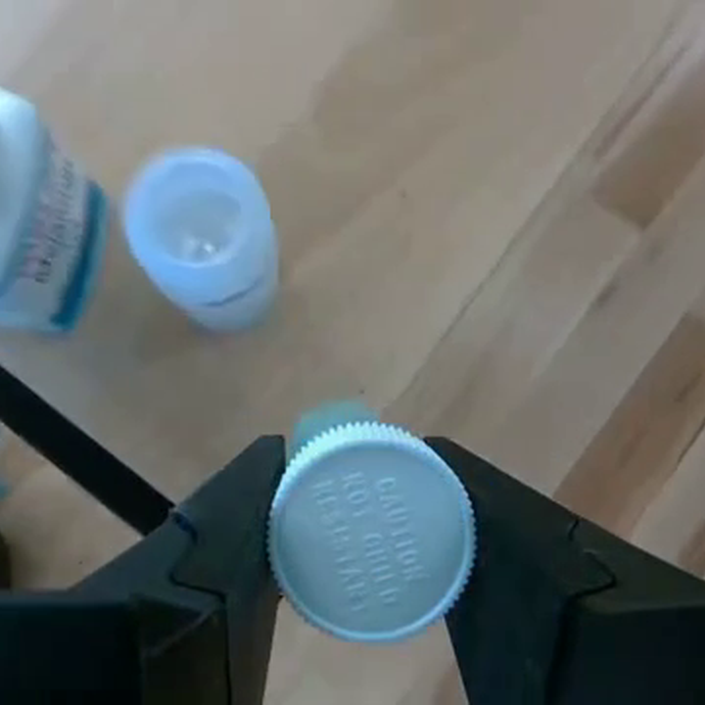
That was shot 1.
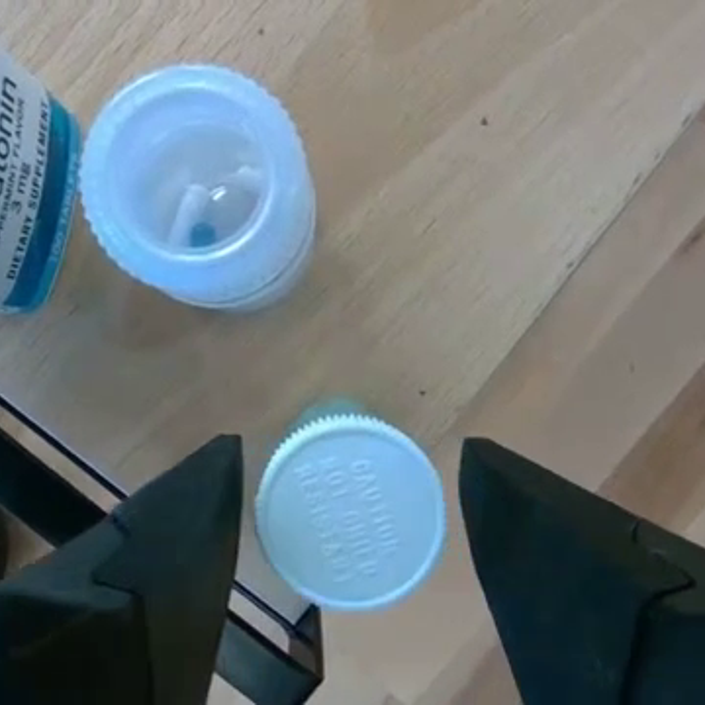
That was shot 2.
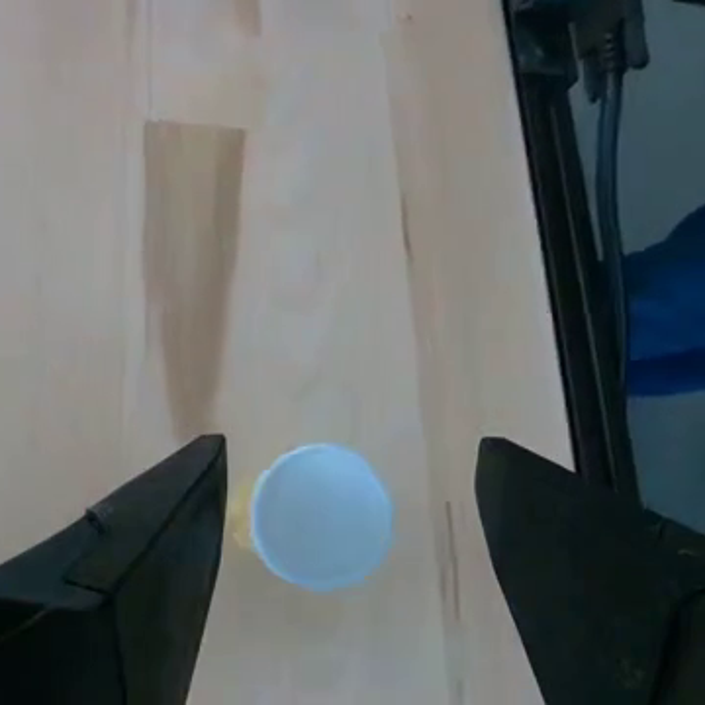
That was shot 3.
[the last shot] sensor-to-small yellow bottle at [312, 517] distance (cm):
11.2
